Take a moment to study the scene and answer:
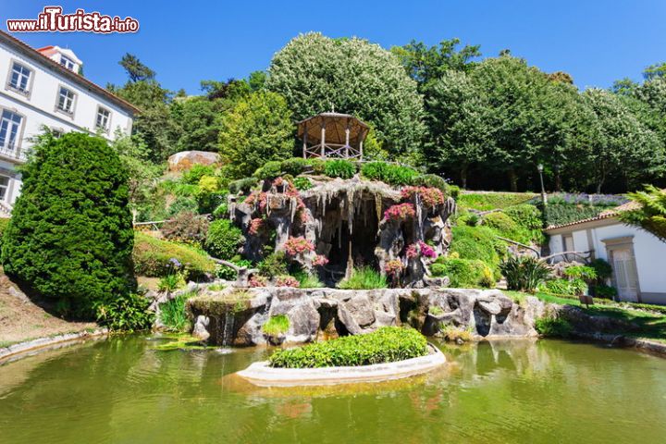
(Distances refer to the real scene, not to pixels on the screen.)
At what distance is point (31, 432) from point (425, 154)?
34011mm

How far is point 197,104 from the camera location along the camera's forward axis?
43594 millimetres

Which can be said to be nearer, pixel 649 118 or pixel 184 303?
pixel 184 303

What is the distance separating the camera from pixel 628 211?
12.0 m

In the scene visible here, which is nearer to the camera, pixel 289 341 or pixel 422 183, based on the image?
pixel 289 341

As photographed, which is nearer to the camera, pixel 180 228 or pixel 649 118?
pixel 180 228

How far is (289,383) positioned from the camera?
6.45 metres

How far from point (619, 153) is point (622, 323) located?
1067 inches

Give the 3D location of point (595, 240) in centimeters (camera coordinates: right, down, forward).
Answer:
(1617, 117, 2086)

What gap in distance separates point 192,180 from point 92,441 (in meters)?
29.4

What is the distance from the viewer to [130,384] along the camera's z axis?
259 inches

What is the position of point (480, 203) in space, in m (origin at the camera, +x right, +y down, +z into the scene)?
(13.00, -1.67, 29.80)

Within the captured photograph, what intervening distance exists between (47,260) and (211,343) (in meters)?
6.11

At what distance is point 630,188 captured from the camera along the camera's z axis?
3412 centimetres

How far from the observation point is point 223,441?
4254mm

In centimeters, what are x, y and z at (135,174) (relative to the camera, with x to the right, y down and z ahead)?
(-1216, -293, 2083)

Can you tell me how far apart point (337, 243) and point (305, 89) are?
15259 mm

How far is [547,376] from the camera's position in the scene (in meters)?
7.36

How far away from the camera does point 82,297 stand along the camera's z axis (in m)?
11.7

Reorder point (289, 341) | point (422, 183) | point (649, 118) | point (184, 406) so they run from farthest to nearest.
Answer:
point (649, 118), point (422, 183), point (289, 341), point (184, 406)

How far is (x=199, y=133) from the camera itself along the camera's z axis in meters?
39.5

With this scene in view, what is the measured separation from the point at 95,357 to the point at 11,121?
71.5 feet

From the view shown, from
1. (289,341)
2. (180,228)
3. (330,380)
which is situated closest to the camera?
(330,380)
